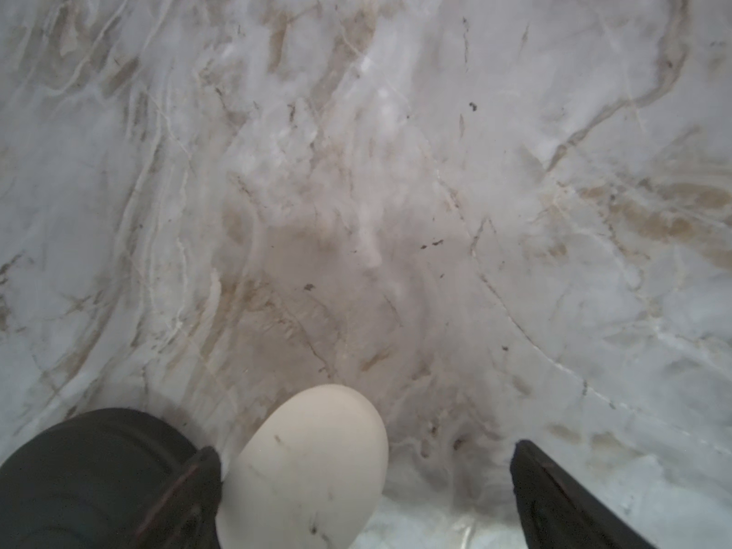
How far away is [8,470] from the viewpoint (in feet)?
0.381

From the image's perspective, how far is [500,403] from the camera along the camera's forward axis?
0.340 feet

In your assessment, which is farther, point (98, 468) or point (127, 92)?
point (127, 92)

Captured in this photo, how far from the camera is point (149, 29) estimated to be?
150mm

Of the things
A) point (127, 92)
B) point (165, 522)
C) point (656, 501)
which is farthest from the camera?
point (127, 92)

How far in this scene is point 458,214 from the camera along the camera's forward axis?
114 mm

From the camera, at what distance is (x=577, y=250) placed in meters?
0.105

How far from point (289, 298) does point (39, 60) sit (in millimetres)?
179

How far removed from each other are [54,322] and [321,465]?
14.5 centimetres

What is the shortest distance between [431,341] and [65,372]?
0.534ft

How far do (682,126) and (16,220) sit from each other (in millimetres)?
282

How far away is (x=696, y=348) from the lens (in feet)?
0.314

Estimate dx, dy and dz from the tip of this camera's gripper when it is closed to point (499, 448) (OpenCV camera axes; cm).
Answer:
(4.6, 0.0, 1.0)

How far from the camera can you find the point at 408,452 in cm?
10.7

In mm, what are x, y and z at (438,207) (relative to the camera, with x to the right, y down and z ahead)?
(27, -23, 116)

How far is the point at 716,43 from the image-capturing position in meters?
0.106

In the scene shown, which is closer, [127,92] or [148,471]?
[148,471]

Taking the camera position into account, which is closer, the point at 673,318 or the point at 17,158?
the point at 673,318

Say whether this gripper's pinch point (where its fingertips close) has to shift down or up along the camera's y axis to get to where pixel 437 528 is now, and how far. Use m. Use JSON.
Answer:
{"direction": "down", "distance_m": 0.027}

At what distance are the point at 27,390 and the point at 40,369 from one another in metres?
0.012

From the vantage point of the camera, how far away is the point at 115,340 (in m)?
0.134

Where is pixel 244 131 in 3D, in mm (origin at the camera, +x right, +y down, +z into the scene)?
(-52, -57, 134)

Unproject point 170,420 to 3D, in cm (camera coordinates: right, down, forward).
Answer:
(-8.1, 5.7, 12.4)

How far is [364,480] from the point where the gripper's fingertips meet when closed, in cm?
0.5

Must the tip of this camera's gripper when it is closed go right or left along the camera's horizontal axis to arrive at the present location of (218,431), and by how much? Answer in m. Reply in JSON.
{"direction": "left", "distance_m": 0.058}

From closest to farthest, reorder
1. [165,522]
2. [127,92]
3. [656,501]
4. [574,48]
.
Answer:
1. [165,522]
2. [656,501]
3. [574,48]
4. [127,92]

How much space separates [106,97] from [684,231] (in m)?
0.241
